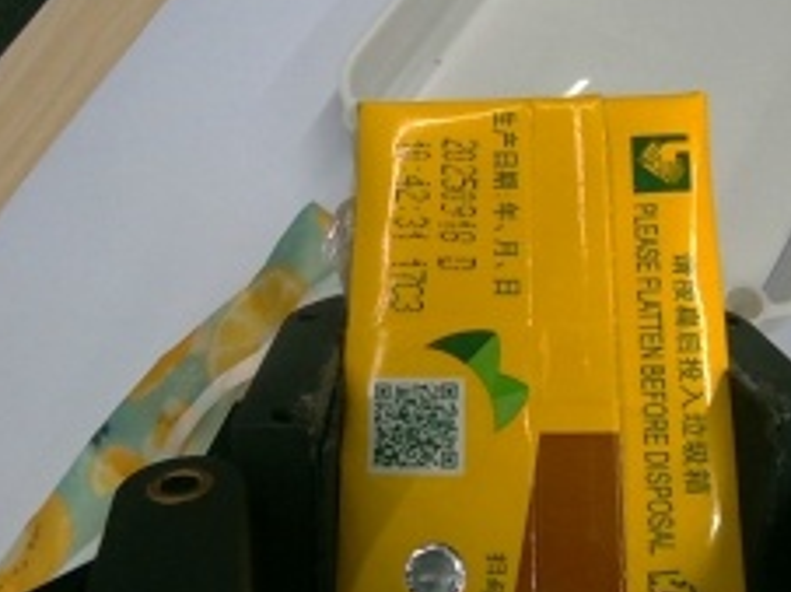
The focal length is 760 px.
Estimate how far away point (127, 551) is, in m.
0.060
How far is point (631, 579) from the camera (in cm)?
7.8
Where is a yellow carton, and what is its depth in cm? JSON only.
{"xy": [540, 565], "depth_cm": 7.9}
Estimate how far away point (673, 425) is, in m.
0.082
